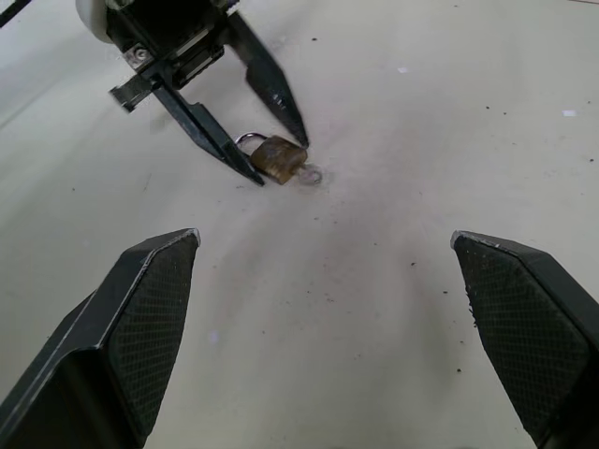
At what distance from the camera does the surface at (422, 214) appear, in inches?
6.4 inches.
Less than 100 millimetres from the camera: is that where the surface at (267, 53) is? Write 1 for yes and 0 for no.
0
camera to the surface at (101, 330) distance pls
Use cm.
5.8 centimetres.
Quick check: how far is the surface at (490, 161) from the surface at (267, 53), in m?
0.120 metres.
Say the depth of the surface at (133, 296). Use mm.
65 millimetres.
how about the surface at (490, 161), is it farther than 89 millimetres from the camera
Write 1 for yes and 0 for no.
1
